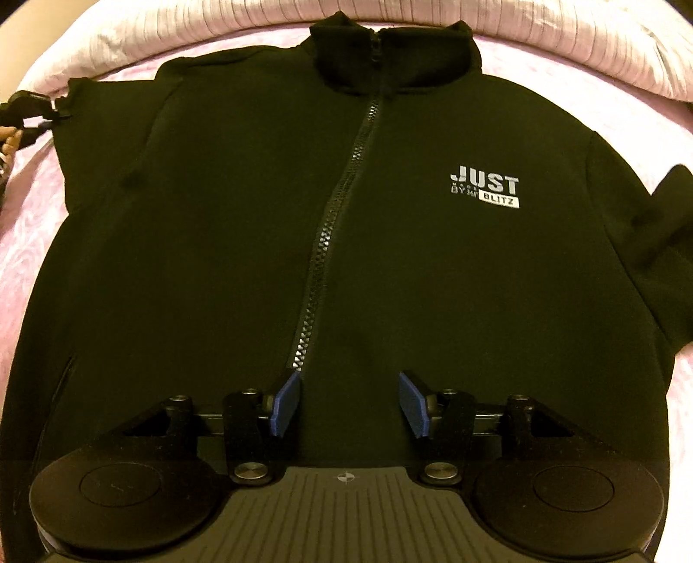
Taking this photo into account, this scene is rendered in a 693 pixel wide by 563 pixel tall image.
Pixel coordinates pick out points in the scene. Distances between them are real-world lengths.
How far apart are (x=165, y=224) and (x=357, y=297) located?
0.436ft

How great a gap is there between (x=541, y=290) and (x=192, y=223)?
0.705 feet

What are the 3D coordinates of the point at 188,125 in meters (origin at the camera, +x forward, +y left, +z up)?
(0.209, 0.124, 0.147)

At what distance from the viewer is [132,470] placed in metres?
0.048

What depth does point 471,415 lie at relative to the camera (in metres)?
0.077

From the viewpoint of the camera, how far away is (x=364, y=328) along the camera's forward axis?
0.156 m

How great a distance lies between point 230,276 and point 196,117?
6.31 inches

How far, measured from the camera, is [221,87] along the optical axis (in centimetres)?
22.6

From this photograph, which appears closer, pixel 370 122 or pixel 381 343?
pixel 381 343

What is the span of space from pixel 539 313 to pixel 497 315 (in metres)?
0.028

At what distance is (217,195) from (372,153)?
10.6 centimetres

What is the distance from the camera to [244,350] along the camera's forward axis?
0.156 metres

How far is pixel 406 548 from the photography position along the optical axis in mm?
37

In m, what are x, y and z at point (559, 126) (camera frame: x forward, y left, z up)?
(0.193, -0.194, 0.156)

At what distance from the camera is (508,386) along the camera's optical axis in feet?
0.466

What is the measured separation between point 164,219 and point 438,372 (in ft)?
0.621

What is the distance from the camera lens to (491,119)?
0.651 ft

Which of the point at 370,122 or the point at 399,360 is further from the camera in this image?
the point at 370,122

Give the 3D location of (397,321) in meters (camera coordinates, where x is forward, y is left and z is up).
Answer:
(0.156, -0.030, -0.009)

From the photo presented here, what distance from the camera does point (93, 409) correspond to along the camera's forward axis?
0.128m
